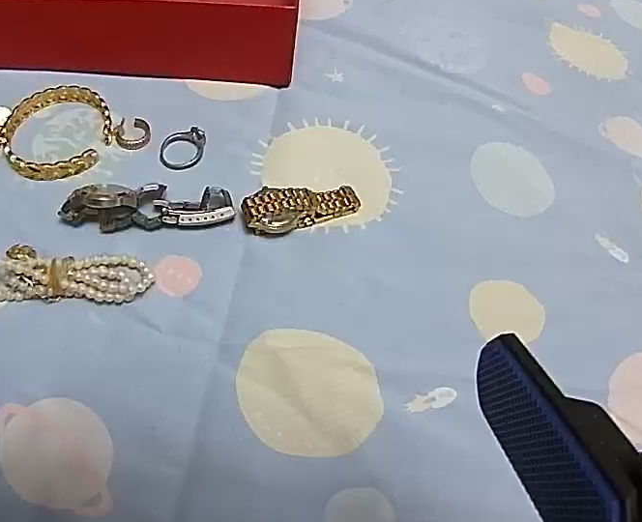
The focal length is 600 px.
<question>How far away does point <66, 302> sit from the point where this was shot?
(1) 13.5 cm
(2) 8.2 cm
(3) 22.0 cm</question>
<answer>(3) 22.0 cm</answer>
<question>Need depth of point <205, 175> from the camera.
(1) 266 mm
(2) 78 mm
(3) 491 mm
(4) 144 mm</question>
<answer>(1) 266 mm</answer>
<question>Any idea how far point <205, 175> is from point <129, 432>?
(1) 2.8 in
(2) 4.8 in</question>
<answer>(2) 4.8 in</answer>
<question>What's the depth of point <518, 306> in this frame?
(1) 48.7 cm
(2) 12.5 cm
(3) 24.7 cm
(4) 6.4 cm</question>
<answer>(3) 24.7 cm</answer>
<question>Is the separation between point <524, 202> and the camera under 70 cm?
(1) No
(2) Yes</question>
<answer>(2) Yes</answer>
